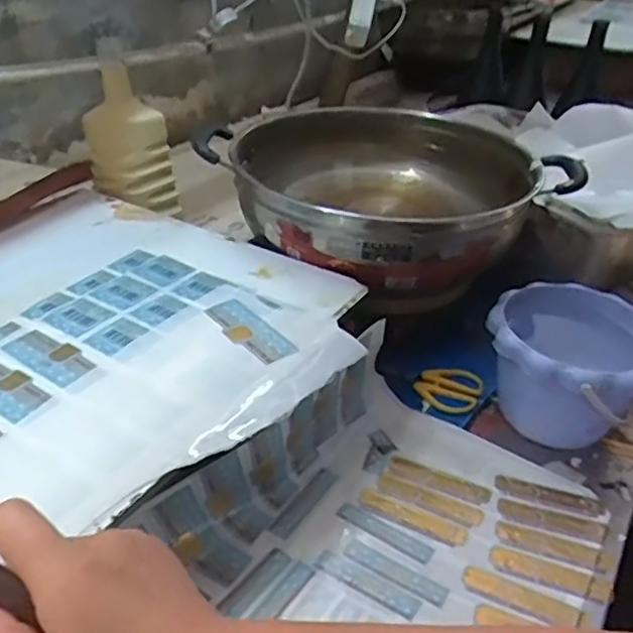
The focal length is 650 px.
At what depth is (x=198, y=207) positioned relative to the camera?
935 millimetres

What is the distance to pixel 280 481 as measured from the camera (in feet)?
1.86

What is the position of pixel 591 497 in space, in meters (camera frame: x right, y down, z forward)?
(0.243, 0.160, 0.576)

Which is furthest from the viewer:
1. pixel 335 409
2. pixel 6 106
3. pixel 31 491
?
pixel 6 106

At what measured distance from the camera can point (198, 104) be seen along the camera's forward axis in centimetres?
126.6

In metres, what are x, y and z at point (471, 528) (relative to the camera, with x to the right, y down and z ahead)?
(0.129, 0.177, 0.542)

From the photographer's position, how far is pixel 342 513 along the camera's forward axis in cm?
55.2

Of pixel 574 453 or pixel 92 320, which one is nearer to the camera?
pixel 92 320

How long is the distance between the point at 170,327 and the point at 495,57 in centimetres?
96.4

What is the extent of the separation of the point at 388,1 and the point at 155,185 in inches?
17.74

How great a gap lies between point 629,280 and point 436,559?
518mm

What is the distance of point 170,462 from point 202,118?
3.298 feet

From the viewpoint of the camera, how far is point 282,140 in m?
0.74

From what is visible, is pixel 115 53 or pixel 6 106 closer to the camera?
pixel 115 53

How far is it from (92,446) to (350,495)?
237 mm

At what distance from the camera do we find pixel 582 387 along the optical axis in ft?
1.75

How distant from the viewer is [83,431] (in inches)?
17.16

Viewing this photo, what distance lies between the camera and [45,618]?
25.8 centimetres

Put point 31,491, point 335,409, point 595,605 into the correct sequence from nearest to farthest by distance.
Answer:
point 31,491, point 595,605, point 335,409

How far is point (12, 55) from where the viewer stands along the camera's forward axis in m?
0.91

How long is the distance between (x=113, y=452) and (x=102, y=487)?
0.093ft

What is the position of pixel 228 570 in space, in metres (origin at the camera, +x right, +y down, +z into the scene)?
(-0.068, 0.195, 0.500)

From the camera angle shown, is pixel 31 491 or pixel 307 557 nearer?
pixel 31 491
